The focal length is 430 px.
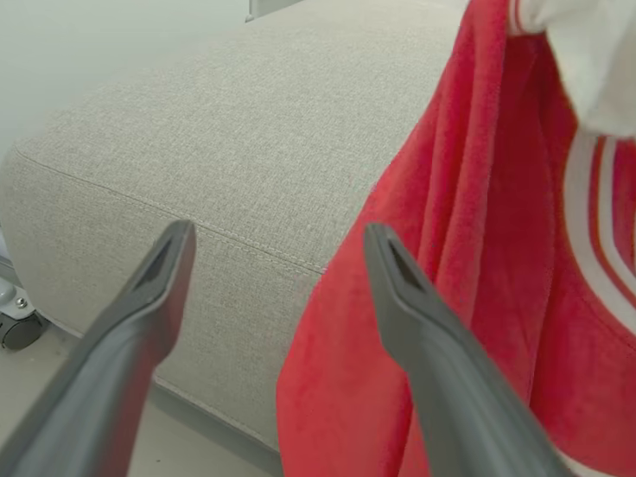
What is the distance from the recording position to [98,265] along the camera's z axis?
0.367m

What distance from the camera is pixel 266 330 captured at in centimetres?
32.2

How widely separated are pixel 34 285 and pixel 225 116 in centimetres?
28.9

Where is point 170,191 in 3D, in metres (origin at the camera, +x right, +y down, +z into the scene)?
(-0.124, -0.040, 0.344)

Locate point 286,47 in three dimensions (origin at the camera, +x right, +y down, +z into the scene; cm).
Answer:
(-4.1, -25.6, 55.4)

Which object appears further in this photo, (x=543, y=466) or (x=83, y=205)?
(x=83, y=205)

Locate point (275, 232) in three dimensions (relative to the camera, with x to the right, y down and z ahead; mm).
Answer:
(-33, -5, 323)

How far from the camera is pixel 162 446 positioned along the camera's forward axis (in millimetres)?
504

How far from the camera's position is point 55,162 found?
14.72 inches

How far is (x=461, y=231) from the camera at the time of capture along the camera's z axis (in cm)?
13.0

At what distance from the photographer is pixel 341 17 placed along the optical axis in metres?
0.696

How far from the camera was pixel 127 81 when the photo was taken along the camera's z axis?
1.534ft

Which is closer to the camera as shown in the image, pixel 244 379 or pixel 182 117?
pixel 244 379

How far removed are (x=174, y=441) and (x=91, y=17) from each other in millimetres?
713

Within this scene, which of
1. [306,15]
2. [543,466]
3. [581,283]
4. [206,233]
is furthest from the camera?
[306,15]

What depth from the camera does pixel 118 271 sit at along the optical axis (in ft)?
1.181

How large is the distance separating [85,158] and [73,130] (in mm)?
50

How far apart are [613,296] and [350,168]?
0.750ft

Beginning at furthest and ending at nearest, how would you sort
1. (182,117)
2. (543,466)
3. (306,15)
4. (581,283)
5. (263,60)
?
1. (306,15)
2. (263,60)
3. (182,117)
4. (581,283)
5. (543,466)

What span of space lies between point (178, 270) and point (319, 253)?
231mm

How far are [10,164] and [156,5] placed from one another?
0.613 m

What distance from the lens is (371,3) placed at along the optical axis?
31.49 inches
